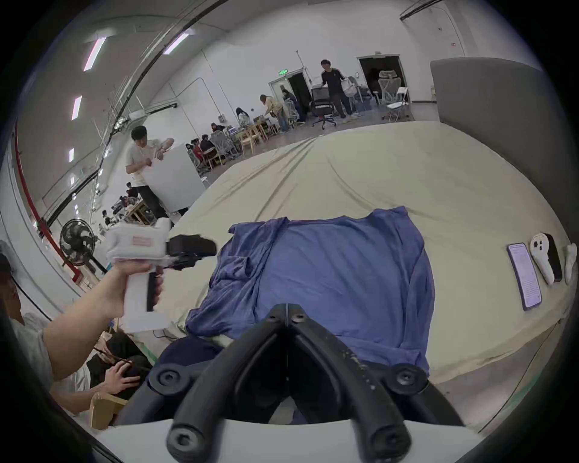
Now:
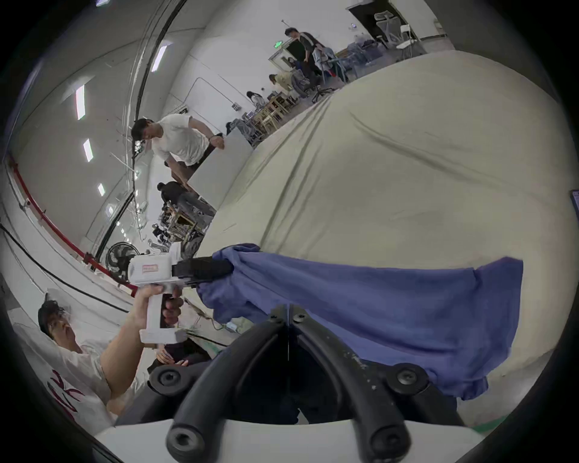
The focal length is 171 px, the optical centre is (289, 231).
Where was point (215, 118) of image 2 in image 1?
[198, 123]
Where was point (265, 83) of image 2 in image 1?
[256, 105]
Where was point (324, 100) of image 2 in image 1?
[310, 140]
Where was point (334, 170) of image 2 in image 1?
[307, 209]
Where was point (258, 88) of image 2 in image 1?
[248, 108]
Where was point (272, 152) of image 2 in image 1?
[249, 176]
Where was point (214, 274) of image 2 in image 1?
moved
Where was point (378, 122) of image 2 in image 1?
[351, 177]
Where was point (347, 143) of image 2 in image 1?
[321, 188]
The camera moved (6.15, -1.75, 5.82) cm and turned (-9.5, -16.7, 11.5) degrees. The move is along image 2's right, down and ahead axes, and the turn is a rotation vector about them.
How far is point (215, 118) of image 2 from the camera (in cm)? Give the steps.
Match in image 1: (198, 123)
Lens distortion: too large to triangulate
Estimated depth ≈ 667.1 cm
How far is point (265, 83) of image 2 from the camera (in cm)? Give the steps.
Match in image 1: (256, 105)
Lens distortion: too large to triangulate
Estimated depth ≈ 505.5 cm
